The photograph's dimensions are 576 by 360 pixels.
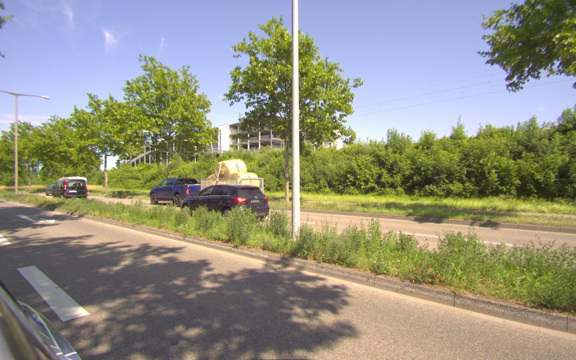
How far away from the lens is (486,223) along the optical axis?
9.95m

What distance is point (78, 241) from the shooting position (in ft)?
25.5

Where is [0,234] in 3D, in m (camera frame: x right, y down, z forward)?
(-8.36, 1.60, 8.85)

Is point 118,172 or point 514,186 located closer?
point 514,186

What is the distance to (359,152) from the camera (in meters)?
31.4

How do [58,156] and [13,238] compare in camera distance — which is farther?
[58,156]

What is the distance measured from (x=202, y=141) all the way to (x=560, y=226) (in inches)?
931

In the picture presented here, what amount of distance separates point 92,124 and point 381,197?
33.0 meters

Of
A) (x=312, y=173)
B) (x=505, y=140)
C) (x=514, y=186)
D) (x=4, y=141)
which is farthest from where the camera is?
(x=4, y=141)

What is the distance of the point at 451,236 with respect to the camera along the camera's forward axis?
8.27 meters

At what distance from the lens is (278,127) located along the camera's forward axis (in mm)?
17858

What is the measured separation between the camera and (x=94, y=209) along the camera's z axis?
45.0 feet

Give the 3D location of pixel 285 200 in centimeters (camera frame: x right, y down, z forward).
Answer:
(6, 69, 994)

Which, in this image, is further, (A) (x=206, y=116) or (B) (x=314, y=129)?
(A) (x=206, y=116)

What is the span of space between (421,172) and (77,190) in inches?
1082

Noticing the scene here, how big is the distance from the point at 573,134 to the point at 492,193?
28.7 ft

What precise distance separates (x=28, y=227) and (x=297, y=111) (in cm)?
1030

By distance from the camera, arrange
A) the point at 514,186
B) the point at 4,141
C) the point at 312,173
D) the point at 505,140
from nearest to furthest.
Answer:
the point at 514,186
the point at 505,140
the point at 312,173
the point at 4,141

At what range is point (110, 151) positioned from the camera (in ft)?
122

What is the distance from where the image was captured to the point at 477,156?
22143mm

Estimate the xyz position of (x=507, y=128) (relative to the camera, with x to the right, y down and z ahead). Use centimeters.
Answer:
(1965, -429, 2625)

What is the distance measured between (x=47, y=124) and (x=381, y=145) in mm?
50914

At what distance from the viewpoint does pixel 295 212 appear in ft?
20.5
